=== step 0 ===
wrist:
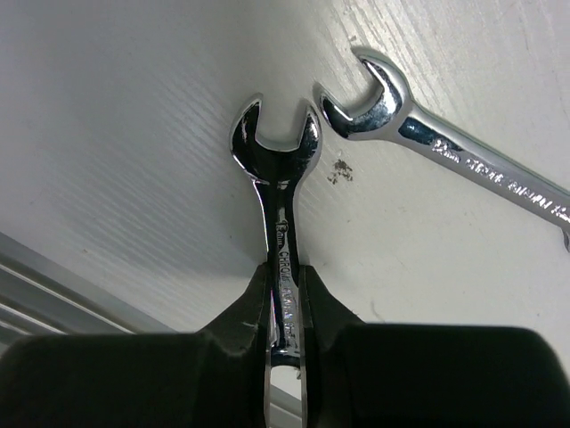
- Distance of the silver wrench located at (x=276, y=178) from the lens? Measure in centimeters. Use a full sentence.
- In this image, the depth of the silver wrench located at (x=276, y=178) is roughly 11.5 cm.
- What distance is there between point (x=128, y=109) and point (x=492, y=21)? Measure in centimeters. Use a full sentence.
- From point (x=128, y=109) to point (x=492, y=21) it is 10.5 cm.
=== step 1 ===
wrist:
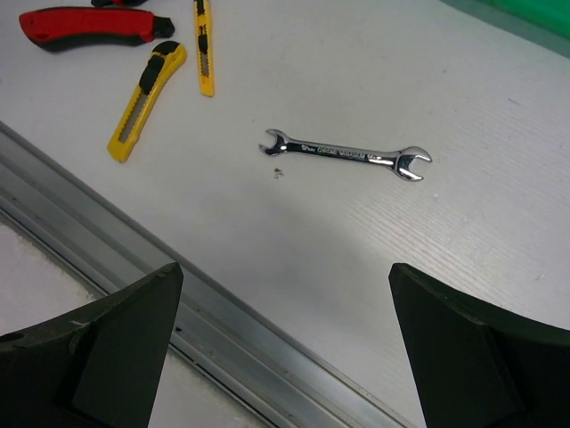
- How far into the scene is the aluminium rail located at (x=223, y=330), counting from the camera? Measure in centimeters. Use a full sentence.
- The z-distance from the camera to the aluminium rail located at (x=223, y=330) is 32.7 cm.
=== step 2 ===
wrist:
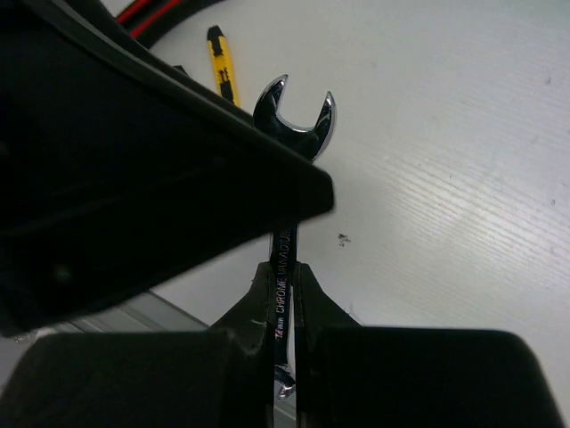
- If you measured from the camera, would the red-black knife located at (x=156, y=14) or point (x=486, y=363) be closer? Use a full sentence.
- Comparing the red-black knife located at (x=156, y=14) with point (x=486, y=363), the nearer to the camera is point (x=486, y=363).
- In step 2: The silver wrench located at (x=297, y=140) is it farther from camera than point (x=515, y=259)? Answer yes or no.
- No
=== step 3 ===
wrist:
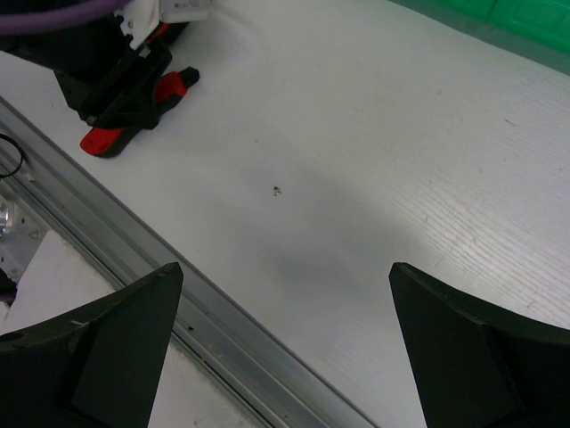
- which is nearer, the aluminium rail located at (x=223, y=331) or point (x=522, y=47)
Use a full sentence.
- Measured from the camera, the closer of the aluminium rail located at (x=223, y=331) and point (x=522, y=47) is point (x=522, y=47).
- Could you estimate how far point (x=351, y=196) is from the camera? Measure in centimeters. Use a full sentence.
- The distance from the camera to point (x=351, y=196) comes out to 31.7 cm.
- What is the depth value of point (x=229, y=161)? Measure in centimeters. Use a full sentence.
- Point (x=229, y=161) lies at roughly 35.7 cm from the camera.
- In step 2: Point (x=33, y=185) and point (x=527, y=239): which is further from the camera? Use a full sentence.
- For point (x=33, y=185) versus point (x=527, y=239), the deeper object is point (x=527, y=239).
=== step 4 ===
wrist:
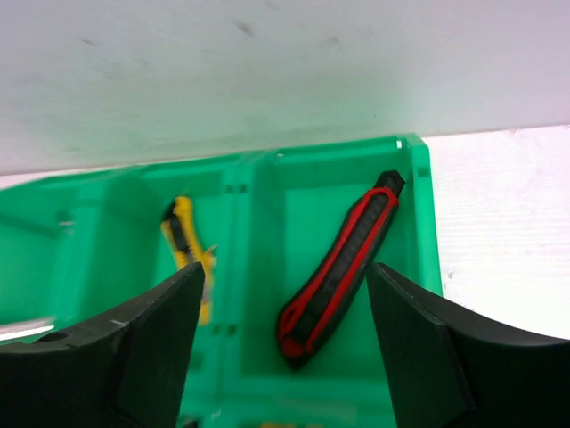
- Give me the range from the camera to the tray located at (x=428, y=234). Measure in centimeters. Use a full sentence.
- The camera sees the tray located at (x=428, y=234) at a depth of 19.8 cm.
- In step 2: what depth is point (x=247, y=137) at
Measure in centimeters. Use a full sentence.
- Seen from the camera, point (x=247, y=137) lies at a depth of 9.1 cm.
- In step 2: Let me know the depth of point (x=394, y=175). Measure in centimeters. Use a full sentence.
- The image puts point (x=394, y=175) at a depth of 24.9 cm.
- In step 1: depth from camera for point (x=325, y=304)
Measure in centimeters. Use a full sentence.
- The image puts point (x=325, y=304) at a depth of 30.5 cm.
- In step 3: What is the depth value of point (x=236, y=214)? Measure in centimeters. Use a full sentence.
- Point (x=236, y=214) appears at a camera distance of 35.2 cm.
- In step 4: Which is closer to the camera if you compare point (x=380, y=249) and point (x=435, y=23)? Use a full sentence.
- Between point (x=380, y=249) and point (x=435, y=23), the one more in the foreground is point (x=435, y=23).
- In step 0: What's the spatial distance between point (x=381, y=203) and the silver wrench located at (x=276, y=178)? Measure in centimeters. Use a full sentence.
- Going straight from point (x=381, y=203) to the silver wrench located at (x=276, y=178) covers 4.1 cm.
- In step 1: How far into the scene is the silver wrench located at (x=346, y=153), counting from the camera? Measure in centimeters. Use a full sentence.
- The silver wrench located at (x=346, y=153) is at a depth of 30.8 cm.
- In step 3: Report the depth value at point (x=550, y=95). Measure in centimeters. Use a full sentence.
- The estimated depth of point (x=550, y=95) from the camera is 27.3 cm.
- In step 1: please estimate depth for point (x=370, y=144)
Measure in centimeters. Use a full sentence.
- The estimated depth of point (x=370, y=144) from the camera is 30.6 cm.
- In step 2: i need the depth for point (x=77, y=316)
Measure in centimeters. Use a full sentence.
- Point (x=77, y=316) is at a depth of 8.2 cm.
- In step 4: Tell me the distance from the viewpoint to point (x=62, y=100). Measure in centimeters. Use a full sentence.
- Along the camera's viewing axis, point (x=62, y=100) is 27.6 cm out.
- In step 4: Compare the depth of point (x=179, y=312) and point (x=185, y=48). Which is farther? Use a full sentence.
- As for point (x=179, y=312) and point (x=185, y=48), the farther away is point (x=185, y=48).
